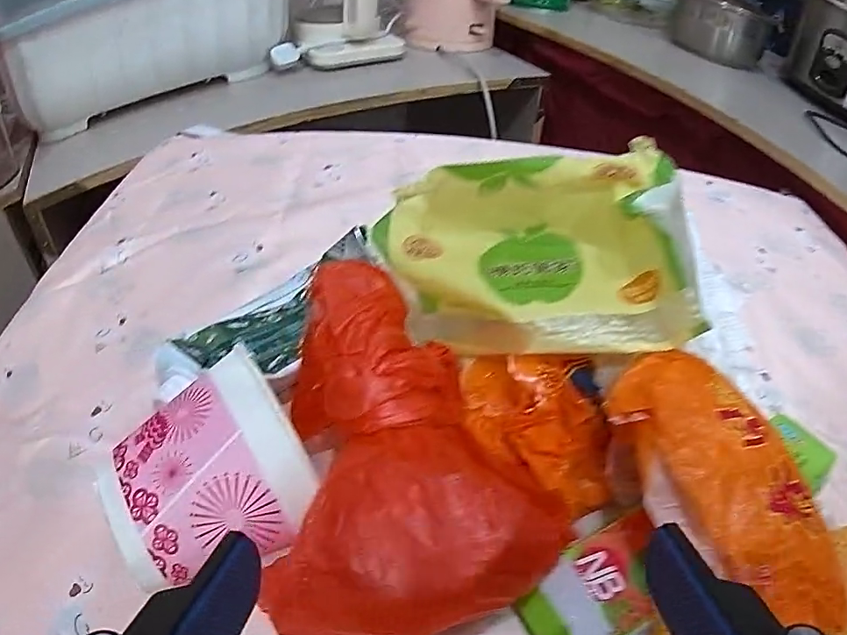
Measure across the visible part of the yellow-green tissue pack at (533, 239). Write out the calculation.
Real size: about 8.4 cm
Opposite edges: (522, 157), (549, 353)
Size in pixels = sqrt((549 - 522)^2 + (353 - 157)^2) = 198 px
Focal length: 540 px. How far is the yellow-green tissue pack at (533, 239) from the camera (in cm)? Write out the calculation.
Distance from the camera = focal length * real size / size in pixels = 540 * 8.4 / 198 = 22.9 cm
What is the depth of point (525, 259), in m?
0.238
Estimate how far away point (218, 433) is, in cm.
18.8
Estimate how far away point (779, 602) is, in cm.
15.3
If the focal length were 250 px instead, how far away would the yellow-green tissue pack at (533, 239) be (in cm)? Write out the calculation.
Distance from the camera = focal length * real size / size in pixels = 250 * 8.4 / 198 = 10.6 cm
